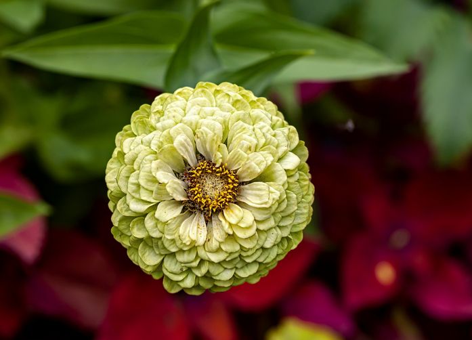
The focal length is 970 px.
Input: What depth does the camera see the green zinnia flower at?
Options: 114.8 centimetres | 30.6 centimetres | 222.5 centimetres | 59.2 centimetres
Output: 30.6 centimetres
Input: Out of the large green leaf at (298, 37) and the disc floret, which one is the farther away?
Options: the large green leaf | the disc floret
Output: the large green leaf
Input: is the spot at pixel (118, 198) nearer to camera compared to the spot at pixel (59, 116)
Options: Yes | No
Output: Yes
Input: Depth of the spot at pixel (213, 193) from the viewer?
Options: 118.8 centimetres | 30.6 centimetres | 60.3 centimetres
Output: 30.6 centimetres
